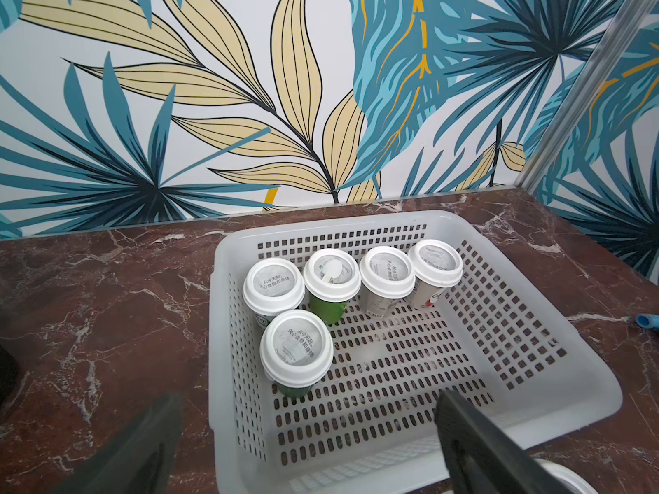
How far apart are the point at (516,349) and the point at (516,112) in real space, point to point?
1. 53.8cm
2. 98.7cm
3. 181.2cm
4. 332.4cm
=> 1. 53.8cm
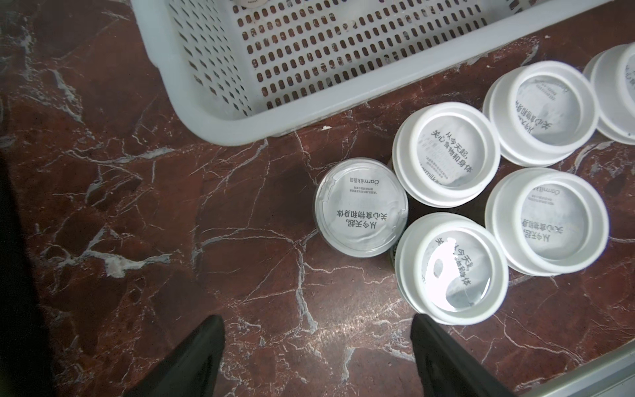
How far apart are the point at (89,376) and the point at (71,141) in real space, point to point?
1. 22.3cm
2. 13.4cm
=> 1. 22.3cm
